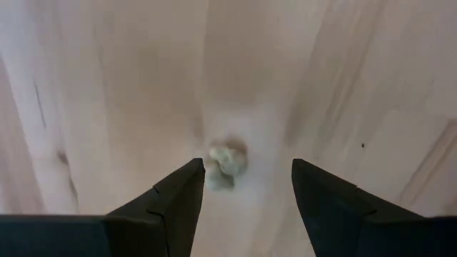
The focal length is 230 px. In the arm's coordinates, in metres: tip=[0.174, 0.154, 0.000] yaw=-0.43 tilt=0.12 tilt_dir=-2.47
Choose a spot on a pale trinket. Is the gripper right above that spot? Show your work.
Pale trinket: at (228, 160)
Where the gripper would land: (250, 156)
Error right in the picture ≈ -0.012 m
Error up in the picture ≈ -0.002 m
Picture right, in the arm's axes = (cos(yaw), sin(yaw)) = (cos(-0.43), sin(-0.43)) = (0.909, -0.417)
Picture up, in the arm's axes = (-sin(yaw), cos(yaw)) = (0.417, 0.909)
Move = error right × picture right + error up × picture up = -0.012 × (0.909, -0.417) + (-0.002) × (0.417, 0.909) = (-0.012, 0.003) m
Goal = tip + move = (0.174, 0.154) + (-0.012, 0.003) = (0.162, 0.157) m
Distance to move = √((-0.012)² + 0.003²) = 0.012 m
Lined up (within 0.02 m)? 0.012 < 0.02, so yes
